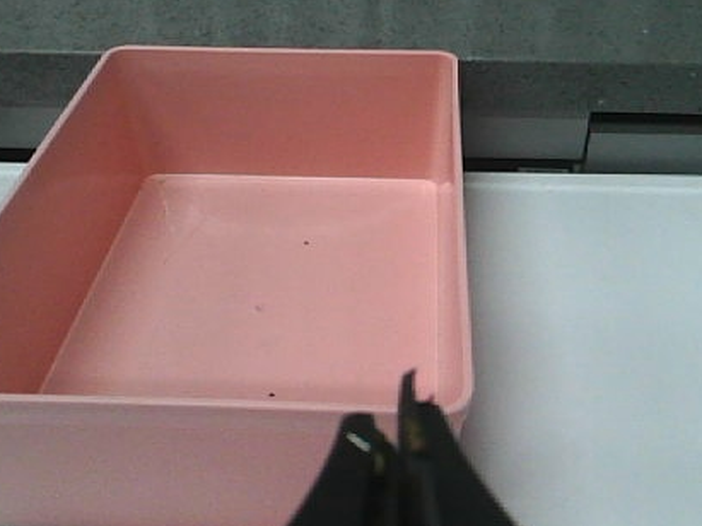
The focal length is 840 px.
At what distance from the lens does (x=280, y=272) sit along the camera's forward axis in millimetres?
544

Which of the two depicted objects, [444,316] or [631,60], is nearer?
[444,316]

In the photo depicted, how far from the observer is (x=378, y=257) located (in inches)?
21.83

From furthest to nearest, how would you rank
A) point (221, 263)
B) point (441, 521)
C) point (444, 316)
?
point (221, 263) > point (444, 316) > point (441, 521)

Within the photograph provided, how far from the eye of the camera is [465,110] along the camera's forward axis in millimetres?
609

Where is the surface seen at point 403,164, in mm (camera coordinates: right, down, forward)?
(39, -72, 616)

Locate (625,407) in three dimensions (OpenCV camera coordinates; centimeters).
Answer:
(15.0, 7.9, 45.7)

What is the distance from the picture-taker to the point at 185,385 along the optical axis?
0.472 metres

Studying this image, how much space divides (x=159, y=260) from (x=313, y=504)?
0.485 meters

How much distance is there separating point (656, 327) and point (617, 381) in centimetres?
5.5

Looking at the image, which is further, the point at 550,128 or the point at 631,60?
the point at 550,128

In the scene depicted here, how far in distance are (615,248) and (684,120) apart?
0.129 m

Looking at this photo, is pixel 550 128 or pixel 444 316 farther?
pixel 550 128

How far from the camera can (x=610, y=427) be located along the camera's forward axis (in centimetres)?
44.5

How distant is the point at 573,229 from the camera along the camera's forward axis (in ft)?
1.896

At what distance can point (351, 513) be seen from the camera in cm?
8.6

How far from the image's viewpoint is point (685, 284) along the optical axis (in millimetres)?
532

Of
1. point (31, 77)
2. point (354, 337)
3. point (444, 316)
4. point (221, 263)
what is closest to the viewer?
point (444, 316)

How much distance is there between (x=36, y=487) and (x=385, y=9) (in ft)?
1.423

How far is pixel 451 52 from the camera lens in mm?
591

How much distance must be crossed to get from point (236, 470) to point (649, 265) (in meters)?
0.319

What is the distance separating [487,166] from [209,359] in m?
0.281

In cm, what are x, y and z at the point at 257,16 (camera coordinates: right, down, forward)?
(-7.2, -18.9, 64.2)
